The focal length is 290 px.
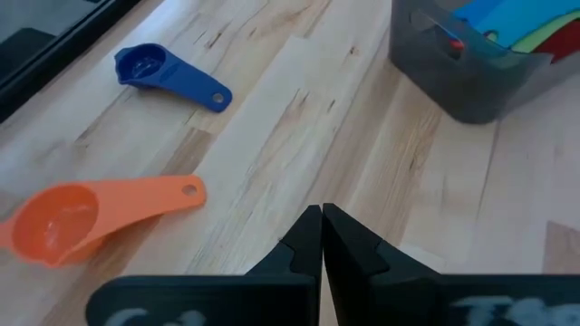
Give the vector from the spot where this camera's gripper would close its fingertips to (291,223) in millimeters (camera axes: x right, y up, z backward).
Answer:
(-11, -24, -112)

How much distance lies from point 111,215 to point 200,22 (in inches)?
10.16

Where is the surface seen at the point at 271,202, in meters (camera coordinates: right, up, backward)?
(-0.017, -0.029, -0.232)

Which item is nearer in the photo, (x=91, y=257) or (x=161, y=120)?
(x=91, y=257)

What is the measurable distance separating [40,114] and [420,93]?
0.38 metres

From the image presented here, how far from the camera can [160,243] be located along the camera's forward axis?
0.734 feet

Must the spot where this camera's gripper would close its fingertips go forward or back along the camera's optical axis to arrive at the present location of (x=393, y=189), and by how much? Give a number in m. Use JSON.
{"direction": "forward", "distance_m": 0.118}

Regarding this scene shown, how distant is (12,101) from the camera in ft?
1.01

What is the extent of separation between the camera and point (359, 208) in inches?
8.75

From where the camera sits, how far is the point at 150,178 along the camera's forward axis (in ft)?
0.74

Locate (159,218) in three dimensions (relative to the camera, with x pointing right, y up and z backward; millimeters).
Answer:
(-107, -42, -234)

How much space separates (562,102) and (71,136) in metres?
0.45

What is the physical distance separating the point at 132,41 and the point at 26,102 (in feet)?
0.43

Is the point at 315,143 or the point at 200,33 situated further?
the point at 200,33

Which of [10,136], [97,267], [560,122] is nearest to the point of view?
[97,267]

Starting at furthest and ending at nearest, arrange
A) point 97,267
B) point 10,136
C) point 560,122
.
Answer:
point 10,136
point 560,122
point 97,267

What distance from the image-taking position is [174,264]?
214mm

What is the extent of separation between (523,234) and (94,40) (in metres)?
0.47

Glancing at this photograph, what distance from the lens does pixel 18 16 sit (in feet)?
6.45

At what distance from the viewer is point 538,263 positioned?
0.19 meters

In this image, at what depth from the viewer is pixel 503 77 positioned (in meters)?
0.20

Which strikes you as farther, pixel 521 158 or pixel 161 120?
pixel 161 120

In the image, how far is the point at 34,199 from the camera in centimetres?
21.4

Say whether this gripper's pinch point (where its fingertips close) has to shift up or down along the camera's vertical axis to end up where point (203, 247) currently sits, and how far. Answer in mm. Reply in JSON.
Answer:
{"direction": "down", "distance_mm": 42}

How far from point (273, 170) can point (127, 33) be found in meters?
0.28

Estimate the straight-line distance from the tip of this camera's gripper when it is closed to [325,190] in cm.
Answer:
12.4

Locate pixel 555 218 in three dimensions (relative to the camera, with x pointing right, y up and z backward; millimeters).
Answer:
(185, -37, -205)
